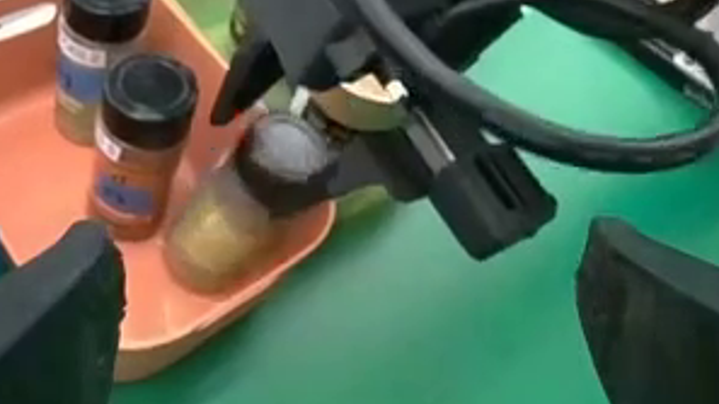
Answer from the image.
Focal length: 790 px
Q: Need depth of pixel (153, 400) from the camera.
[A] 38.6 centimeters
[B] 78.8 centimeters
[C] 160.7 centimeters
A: A
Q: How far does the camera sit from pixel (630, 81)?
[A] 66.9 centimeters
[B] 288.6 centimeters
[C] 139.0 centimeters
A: A
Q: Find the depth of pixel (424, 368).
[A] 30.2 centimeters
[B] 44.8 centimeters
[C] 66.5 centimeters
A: B
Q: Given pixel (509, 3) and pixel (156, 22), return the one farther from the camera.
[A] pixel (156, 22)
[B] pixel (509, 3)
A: A
